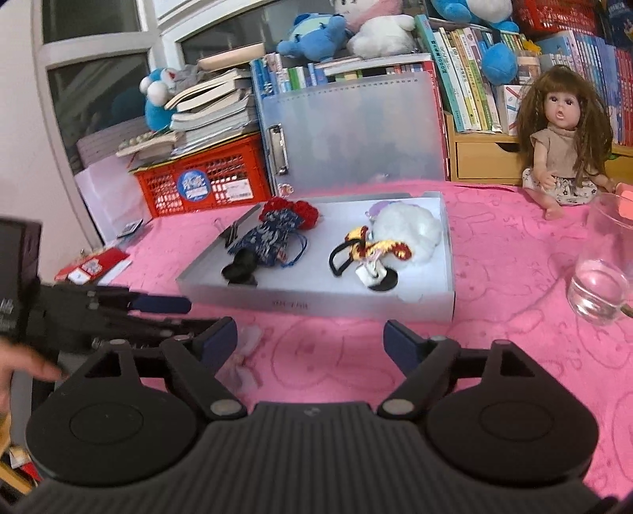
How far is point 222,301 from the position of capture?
0.306m

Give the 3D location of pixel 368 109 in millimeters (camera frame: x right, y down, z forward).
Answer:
(97, -253, 472)

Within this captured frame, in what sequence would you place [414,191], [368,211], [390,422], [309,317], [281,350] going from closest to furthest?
[390,422], [281,350], [309,317], [368,211], [414,191]

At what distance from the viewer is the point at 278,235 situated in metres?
0.369

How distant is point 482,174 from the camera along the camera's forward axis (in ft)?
1.523

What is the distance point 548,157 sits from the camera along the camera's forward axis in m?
0.334

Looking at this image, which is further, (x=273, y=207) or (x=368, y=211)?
(x=273, y=207)

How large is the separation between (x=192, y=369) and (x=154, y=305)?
0.675 feet

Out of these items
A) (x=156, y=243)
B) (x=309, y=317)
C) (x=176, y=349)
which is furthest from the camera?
(x=156, y=243)

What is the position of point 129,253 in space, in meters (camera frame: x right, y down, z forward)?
(-0.389, 0.001, 0.537)

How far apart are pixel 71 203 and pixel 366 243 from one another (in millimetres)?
652

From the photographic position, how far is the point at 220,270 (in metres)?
0.381

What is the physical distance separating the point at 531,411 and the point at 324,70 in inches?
23.00

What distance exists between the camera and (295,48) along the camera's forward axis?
492mm

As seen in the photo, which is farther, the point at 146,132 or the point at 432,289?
the point at 146,132

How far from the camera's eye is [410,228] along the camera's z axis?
0.971ft

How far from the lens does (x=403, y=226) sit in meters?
0.297

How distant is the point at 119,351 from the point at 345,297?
0.193 m

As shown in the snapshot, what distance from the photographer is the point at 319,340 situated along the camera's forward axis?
0.815 feet

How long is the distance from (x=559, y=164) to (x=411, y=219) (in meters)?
0.304

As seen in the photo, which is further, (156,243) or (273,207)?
(156,243)

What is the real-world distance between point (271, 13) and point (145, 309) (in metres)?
0.801

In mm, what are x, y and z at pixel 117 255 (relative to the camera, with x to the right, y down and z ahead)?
(-407, 5, 514)
